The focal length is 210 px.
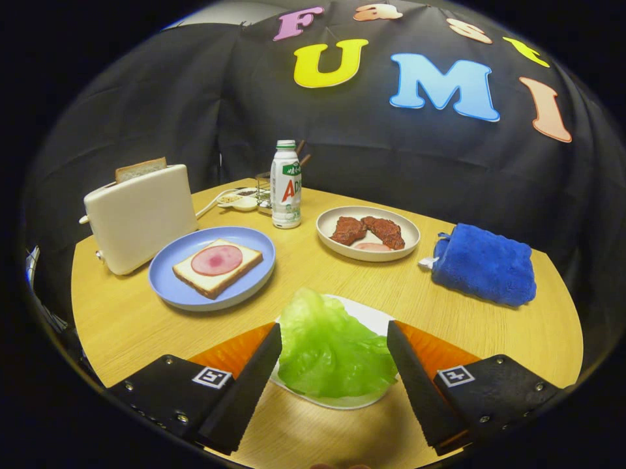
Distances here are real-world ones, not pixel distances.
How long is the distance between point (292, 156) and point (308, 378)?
16.19 inches

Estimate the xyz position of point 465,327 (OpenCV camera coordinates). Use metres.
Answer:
(0.191, 0.136, 0.195)

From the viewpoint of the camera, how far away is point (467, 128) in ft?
1.424

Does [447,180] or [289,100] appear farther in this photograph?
[289,100]

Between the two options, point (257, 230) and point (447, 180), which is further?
point (447, 180)

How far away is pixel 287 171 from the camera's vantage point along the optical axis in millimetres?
408

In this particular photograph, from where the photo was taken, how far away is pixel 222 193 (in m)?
0.713

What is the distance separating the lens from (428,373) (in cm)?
6.6

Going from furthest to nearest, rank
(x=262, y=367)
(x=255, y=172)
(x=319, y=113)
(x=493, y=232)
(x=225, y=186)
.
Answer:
(x=255, y=172) → (x=225, y=186) → (x=319, y=113) → (x=493, y=232) → (x=262, y=367)

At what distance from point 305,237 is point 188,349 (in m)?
0.333

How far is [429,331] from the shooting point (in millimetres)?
201

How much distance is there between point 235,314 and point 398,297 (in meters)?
0.219

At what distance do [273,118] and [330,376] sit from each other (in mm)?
942

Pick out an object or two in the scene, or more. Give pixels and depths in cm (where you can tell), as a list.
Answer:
- round wooden worktop (126,319)
- white toaster (135,218)
- small bottle (286,185): 42.1 cm
- blue plate (171,286): 25.7 cm
- folded blue cloth (483,264): 24.5 cm
- lettuce leaf (331,348)

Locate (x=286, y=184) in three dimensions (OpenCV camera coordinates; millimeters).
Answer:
(-55, -117, 419)

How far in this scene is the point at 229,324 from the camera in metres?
0.220

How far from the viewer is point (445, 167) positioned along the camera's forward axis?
532 mm

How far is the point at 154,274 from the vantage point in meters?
0.254
